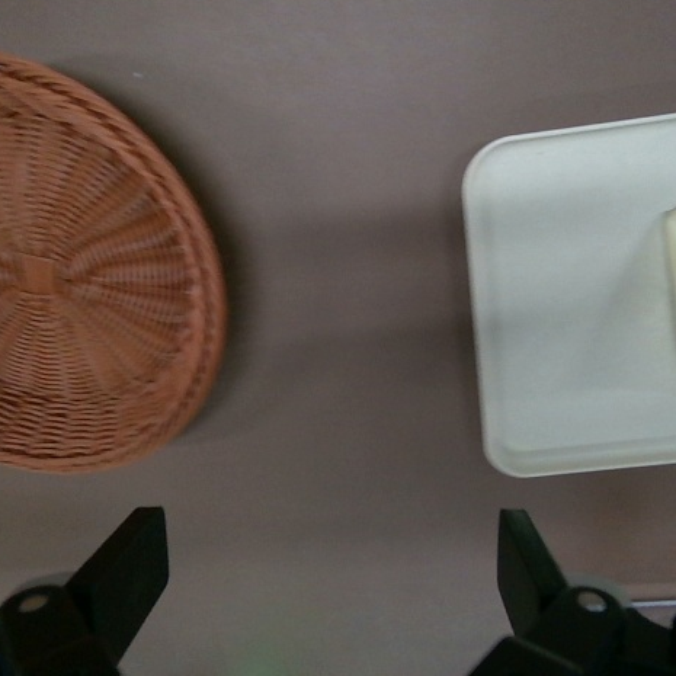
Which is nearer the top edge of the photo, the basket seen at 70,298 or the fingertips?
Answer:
the basket seen at 70,298
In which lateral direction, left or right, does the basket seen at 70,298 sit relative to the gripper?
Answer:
left
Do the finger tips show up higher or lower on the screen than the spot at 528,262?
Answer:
lower
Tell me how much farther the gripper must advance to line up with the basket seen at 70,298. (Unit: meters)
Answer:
approx. 0.265 meters
